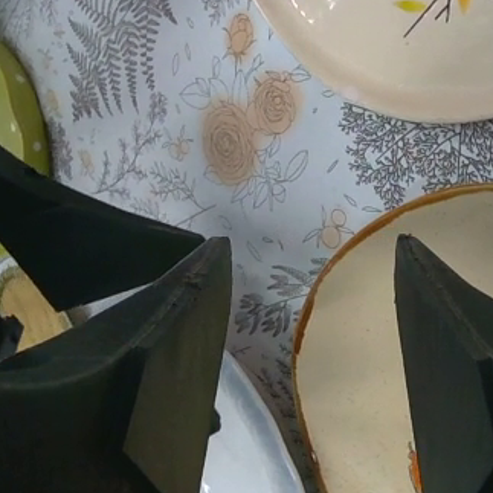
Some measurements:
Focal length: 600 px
Give me the fingertip distance to the white plate near 251,483. Report lengths in inches.
Answer:
9.5 in.
